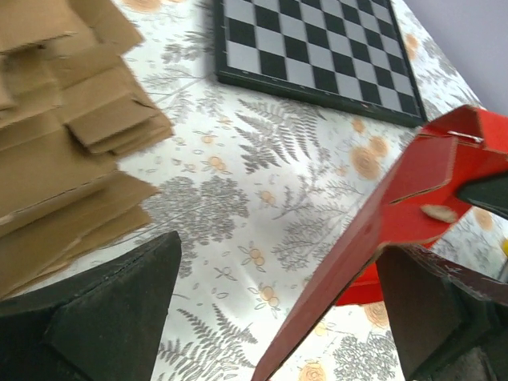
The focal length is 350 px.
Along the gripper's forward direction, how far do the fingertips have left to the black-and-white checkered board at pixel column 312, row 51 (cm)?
33.3 cm.
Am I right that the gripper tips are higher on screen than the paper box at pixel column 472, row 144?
No.
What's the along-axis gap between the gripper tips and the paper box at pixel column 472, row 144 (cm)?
5.5 cm.
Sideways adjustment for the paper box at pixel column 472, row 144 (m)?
Right by 0.102 m.
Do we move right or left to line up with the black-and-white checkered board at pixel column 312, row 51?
Right.
